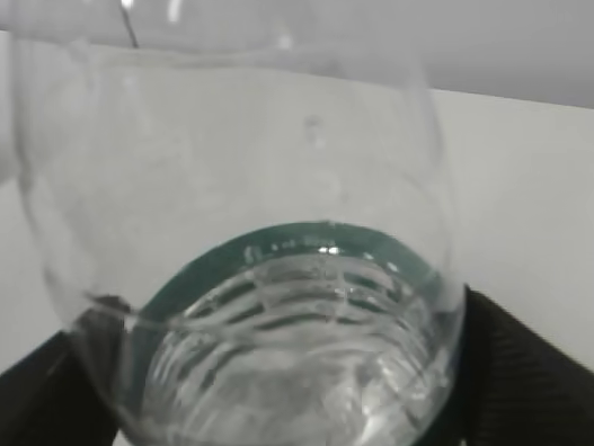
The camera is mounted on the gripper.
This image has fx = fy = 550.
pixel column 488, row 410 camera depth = 100 mm
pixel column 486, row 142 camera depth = 275 mm
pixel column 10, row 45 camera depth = 520 mm
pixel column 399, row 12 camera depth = 330 mm
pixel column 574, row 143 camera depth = 263 mm
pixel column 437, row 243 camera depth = 227 mm
